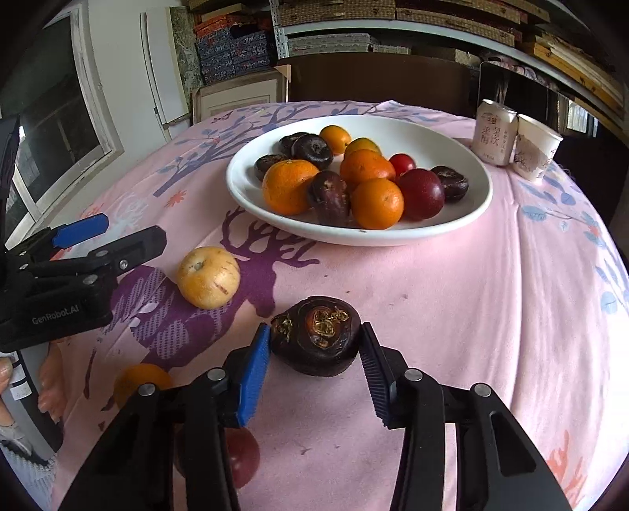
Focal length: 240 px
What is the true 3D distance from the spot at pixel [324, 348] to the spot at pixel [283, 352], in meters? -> 0.021 meters
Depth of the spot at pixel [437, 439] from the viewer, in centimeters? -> 4.6 centimeters
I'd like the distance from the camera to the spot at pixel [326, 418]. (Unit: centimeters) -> 10.4 centimeters
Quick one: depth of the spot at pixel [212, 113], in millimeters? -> 1084 millimeters
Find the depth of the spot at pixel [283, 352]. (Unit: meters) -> 0.111 meters
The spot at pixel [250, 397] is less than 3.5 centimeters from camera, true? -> no
